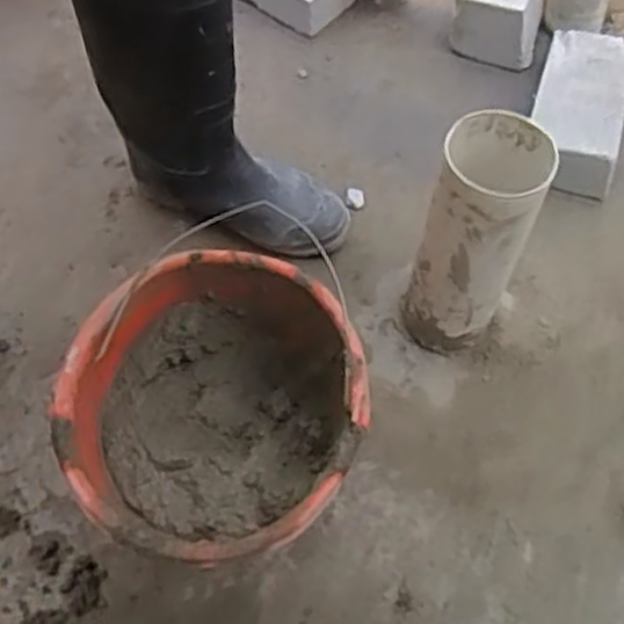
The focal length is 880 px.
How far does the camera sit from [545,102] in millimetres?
969

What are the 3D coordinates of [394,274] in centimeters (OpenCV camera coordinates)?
(8.8, -4.1, 92.7)

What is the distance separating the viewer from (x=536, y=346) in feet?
2.912

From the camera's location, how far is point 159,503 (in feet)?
2.334

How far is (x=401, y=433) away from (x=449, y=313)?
123 mm

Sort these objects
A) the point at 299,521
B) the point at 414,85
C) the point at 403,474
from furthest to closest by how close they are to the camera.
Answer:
the point at 414,85 → the point at 403,474 → the point at 299,521

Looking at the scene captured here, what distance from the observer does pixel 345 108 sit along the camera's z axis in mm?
1053

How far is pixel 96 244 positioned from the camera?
0.954 metres

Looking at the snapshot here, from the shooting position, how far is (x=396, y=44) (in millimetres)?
1106

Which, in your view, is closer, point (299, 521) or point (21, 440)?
point (299, 521)

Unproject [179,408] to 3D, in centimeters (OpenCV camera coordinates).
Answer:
(-11.2, 8.0, 76.6)

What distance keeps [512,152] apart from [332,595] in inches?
15.95

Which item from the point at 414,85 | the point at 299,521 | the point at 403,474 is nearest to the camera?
the point at 299,521

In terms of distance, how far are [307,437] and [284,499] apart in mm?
72

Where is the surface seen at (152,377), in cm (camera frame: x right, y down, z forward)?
(-13.6, 5.4, 77.4)

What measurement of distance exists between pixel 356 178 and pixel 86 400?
0.426 m

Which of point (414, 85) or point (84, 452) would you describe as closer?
point (84, 452)

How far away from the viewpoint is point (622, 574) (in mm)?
785

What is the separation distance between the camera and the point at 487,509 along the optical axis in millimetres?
812

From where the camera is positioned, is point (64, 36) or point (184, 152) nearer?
point (184, 152)

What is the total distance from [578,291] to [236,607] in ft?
1.508

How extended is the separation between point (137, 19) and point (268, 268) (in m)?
0.240

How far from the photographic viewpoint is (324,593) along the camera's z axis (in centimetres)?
78.1
